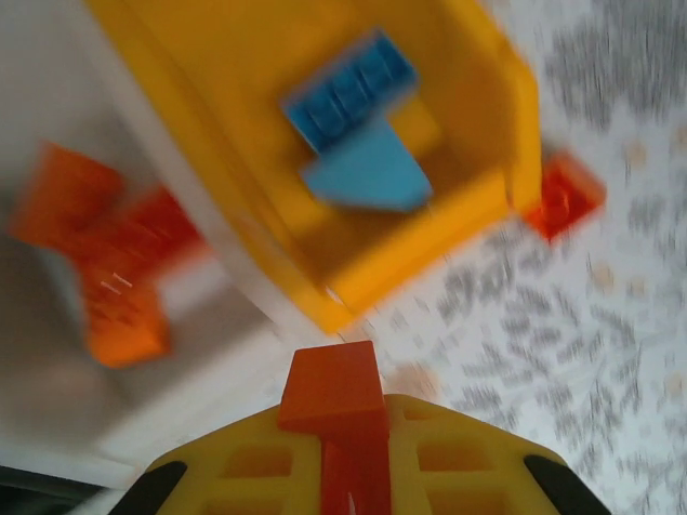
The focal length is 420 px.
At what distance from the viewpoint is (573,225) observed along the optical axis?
0.665 ft

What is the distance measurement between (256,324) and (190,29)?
159 millimetres

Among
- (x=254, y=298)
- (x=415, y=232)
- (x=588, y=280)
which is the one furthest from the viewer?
(x=588, y=280)

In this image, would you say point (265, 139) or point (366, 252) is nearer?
point (366, 252)

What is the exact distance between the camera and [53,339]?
20.2cm

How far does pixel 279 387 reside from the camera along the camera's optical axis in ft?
0.735

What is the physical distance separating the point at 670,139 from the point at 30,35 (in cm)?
30.6

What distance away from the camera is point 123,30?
15.4 centimetres

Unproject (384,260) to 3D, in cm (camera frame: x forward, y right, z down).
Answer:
(18.1, 1.8, 0.1)

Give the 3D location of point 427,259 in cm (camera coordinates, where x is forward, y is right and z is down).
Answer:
(19.0, 3.8, 0.1)

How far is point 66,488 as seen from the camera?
0.589ft

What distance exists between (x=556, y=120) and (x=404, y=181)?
0.102 meters

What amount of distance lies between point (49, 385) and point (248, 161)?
0.455 ft

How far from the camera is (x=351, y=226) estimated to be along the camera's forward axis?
8.72 inches

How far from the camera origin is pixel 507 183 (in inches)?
7.23

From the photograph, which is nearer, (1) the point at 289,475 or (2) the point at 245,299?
(1) the point at 289,475

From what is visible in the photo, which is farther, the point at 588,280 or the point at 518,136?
the point at 588,280

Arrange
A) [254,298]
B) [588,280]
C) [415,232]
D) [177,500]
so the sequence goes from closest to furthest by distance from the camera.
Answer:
[177,500]
[254,298]
[415,232]
[588,280]

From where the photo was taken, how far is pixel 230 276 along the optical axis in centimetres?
15.0

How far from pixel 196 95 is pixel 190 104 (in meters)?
0.061

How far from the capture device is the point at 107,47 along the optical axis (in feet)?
0.504

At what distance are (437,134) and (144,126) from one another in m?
0.142

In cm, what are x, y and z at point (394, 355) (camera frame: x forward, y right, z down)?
(22.3, 2.7, 5.2)
